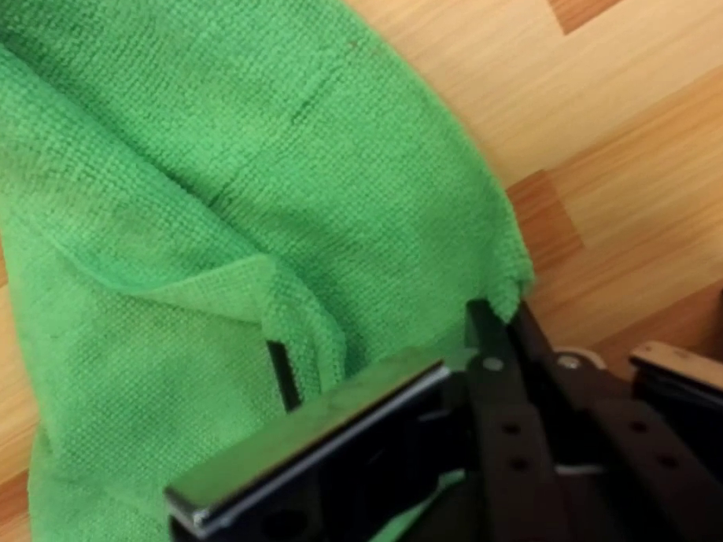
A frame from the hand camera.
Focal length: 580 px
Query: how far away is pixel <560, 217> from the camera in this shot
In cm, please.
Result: 17.9 cm.
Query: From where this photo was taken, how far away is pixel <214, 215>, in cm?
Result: 18.5 cm.
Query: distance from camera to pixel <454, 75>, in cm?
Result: 17.4 cm.
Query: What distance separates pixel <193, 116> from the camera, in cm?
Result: 18.0 cm.
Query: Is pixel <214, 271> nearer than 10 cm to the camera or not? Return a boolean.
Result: False
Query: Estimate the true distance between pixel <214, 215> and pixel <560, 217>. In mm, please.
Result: 109 mm.
